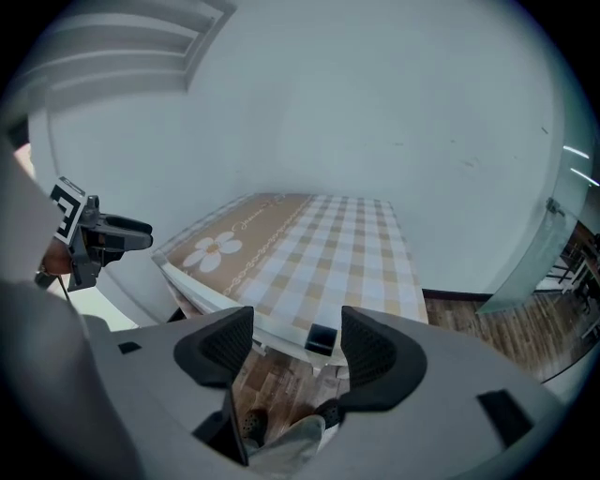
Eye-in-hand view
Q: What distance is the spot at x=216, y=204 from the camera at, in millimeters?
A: 1043
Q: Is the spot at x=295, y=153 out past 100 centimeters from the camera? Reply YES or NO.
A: NO
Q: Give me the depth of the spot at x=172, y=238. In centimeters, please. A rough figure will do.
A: 45
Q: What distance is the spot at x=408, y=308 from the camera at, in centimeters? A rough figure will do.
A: 20
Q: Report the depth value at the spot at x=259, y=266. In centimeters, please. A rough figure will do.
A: 32
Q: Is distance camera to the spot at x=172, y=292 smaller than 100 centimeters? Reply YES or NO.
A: YES
